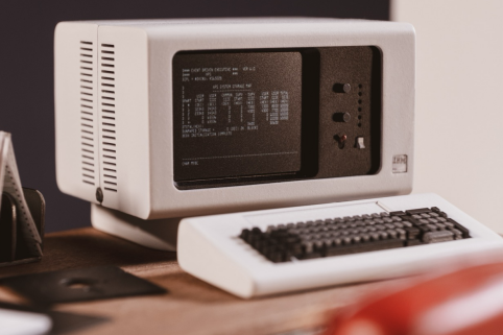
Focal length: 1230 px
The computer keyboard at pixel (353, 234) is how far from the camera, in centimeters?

29.0

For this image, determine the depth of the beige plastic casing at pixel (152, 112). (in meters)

0.300

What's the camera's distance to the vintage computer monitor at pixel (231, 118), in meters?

0.316

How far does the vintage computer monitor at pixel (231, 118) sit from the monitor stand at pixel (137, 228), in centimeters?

3.9

